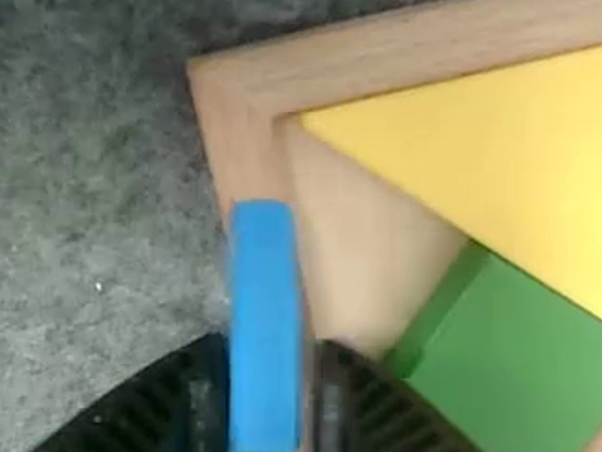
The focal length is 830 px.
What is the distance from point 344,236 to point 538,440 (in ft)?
0.15

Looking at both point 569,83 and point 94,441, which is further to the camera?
point 569,83

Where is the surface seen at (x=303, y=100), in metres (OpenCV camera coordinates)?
(0.000, -0.018, 0.117)

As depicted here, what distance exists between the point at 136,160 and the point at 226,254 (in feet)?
0.07

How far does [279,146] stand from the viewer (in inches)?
4.70

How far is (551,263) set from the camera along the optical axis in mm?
130

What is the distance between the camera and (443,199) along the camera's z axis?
12.4 centimetres

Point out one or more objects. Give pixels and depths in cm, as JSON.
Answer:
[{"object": "tray", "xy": [245, 94], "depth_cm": 11.5}, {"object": "green square", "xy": [518, 370], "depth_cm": 13.3}]

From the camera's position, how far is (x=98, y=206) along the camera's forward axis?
0.12 meters

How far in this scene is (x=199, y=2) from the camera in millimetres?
117

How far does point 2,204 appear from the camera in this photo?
0.401 feet

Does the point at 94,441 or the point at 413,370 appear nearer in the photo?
the point at 94,441

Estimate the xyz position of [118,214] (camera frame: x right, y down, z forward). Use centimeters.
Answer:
(-2.8, -0.2, 12.5)

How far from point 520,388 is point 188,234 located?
0.06 metres

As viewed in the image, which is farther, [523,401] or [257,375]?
[523,401]

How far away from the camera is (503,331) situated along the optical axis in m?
0.13

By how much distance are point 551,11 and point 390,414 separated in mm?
61

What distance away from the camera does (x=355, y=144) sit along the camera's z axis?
11.9 cm
